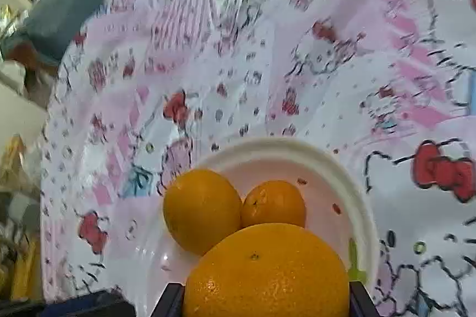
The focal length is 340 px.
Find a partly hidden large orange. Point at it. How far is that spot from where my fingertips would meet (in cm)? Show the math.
Where the fingertips would meet: pixel (267, 298), depth ≈ 12.9 cm
Partly hidden large orange: pixel (267, 298), depth ≈ 9.6 cm
Ahead = object depth − fingertip depth = 9.6 − 12.9 = -3.3 cm
Right of the fingertips ≈ 0.0 cm
Down from the fingertips ≈ -0.9 cm
Straight-line distance = √(ahead² + right² + down²) = √((-3.3)² + 0.0² + (-0.9)²) = 3.4 cm
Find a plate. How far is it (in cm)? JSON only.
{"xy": [337, 208], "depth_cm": 20.9}
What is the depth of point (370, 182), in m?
0.21
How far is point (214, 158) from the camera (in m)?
0.27
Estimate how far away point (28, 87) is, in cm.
66.8
